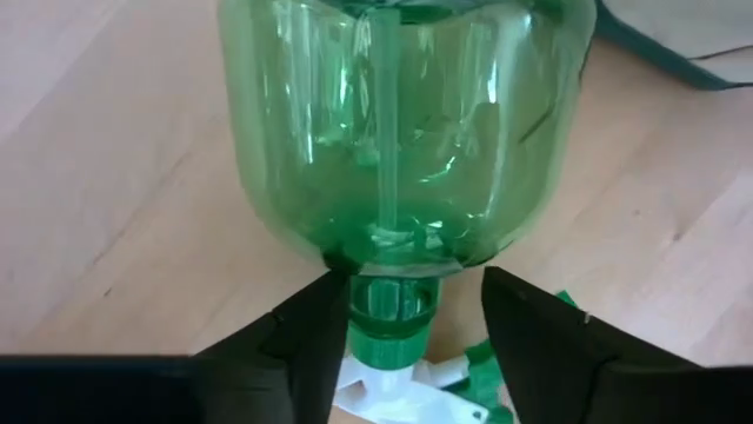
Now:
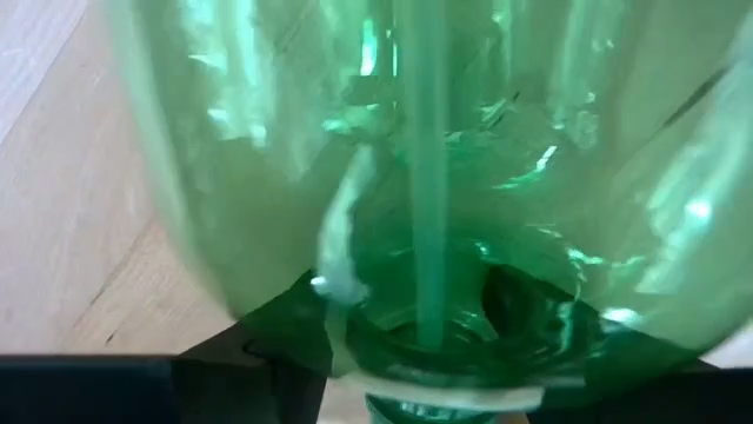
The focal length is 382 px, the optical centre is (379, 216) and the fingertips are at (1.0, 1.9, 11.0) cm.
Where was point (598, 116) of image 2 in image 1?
[478, 139]
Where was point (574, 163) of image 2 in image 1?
[465, 165]
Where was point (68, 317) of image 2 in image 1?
[69, 277]
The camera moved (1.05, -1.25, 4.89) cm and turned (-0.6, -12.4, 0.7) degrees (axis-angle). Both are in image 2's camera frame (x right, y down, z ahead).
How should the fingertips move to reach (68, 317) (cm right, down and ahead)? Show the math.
Same point in image 1: (69, 277)
Lens distortion: small
With the camera's turn undone = (69, 277) rotated by (0.6, 12.4, -0.7) degrees = (188, 268)
Shift in x = 188 − 68 = 120 px
Pixels from centre = 188 − 379 = -191 px
Depth = (focal length × move right − pixels from centre × move ahead) ÷ shift = (382 × 1.05 − (-191) × 4.89) ÷ 120 = (401.1 − (-933.99)) ÷ 120 = 1335.09 ÷ 120 = 11.1 cm
Right of the camera = (x − centre x) × depth ÷ focal length = (68 − 379) × 11.1 ÷ 382 = -9.0 cm
Down from the camera = (y − centre y) × depth ÷ focal length = (317 − 216) × 11.1 ÷ 382 = 2.9 cm
From the fingertips = (right, down, depth) − fingertips = (-9.0, 2.9, 11.1) − (1.0, 1.9, 11.0) = (-10.0, 1.0, 0.1) cm
Between the fingers? no
